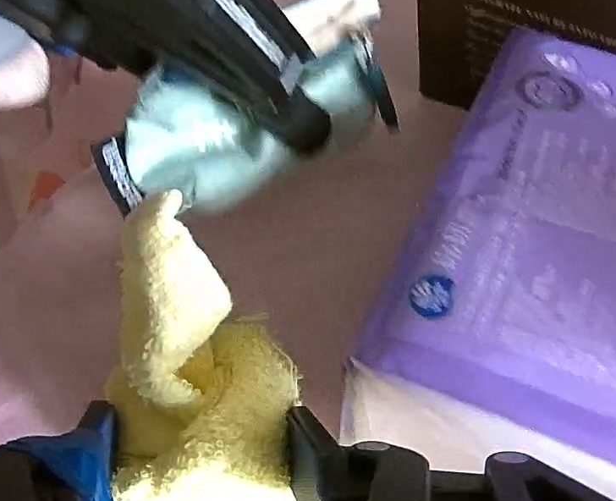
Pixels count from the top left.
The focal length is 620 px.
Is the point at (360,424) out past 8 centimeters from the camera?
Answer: yes
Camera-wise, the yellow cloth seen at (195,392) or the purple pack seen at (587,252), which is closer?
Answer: Should be the yellow cloth.
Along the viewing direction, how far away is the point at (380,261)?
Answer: 22.9 centimeters or so.
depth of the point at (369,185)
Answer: It's roughly 25.5 centimeters from the lens.
